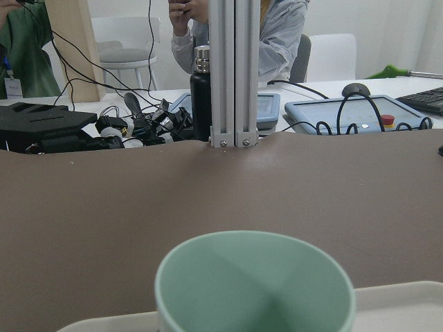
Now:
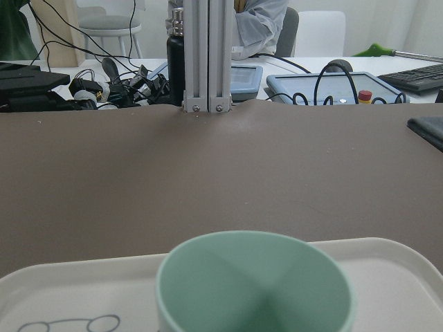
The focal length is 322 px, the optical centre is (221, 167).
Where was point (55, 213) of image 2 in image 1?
[96, 260]
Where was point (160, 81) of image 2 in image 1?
[181, 114]
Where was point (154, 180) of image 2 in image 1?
[189, 221]
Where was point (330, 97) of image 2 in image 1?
[354, 125]
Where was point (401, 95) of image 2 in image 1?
[425, 119]
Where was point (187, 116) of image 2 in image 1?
[214, 152]
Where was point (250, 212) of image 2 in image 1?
hidden
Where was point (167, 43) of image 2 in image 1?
[191, 80]
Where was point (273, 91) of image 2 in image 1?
[293, 119]
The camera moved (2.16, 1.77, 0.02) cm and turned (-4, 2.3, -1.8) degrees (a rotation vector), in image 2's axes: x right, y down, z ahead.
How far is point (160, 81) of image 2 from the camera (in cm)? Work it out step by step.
Match in image 1: (181, 114)
Lens distortion: small
Corrected for the turn = (181, 114) rotated by (4, -2.3, 1.8) degrees = (169, 89)
Shift in x = 169 − 160 = 9 px, too small to triangulate
Depth by eye ≈ 71.9 cm
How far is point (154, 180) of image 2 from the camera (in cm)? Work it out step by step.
Match in image 1: (189, 221)
Lens distortion: small
Corrected for the turn = (189, 221) rotated by (4, -2.3, 1.8) degrees = (175, 197)
Shift in x = 175 − 154 = 21 px
Pixels from centre = 175 − 221 = -46 px
Depth = (focal length × move right − pixels from centre × move ahead) ÷ shift = (322 × 2.16 − (-46) × 0.02) ÷ 21 = (695.52 − (-0.92)) ÷ 21 = 696.44 ÷ 21 = 33.2 cm
